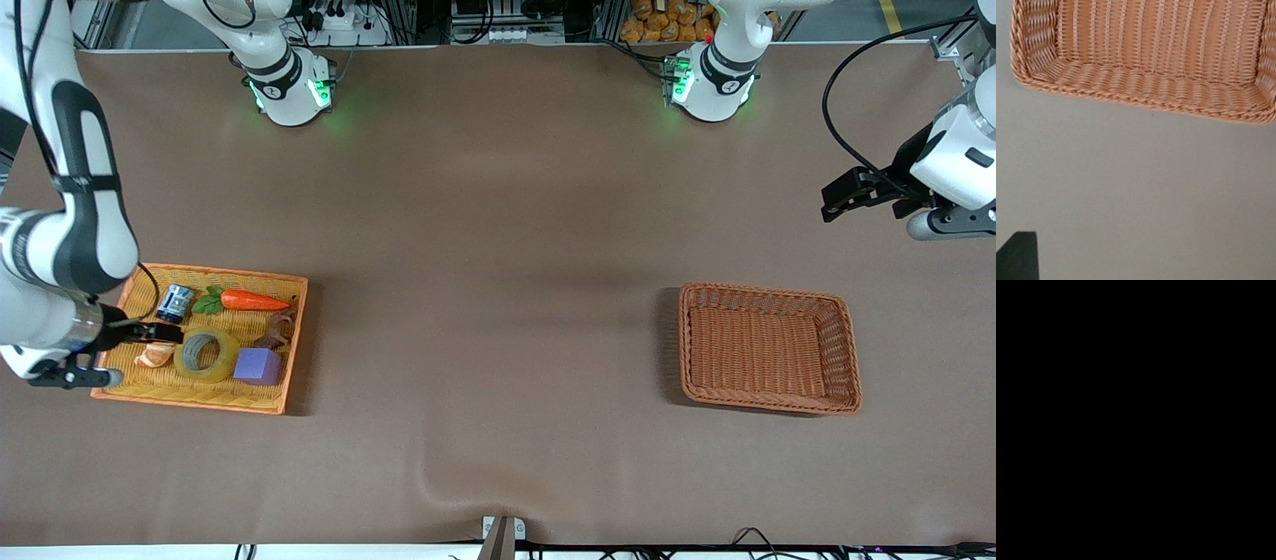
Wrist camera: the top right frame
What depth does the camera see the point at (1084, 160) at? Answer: Around 0.630 meters
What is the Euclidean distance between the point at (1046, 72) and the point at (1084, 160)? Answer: Around 0.138 meters
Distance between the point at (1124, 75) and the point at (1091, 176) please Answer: Around 0.155 meters
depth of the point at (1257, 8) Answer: Around 0.530 meters
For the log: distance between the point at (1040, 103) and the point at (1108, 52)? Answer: Around 0.121 meters
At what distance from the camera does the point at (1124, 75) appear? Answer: Around 0.572 meters
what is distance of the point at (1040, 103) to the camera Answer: Around 0.617 meters
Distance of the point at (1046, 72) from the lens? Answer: Around 0.566 meters
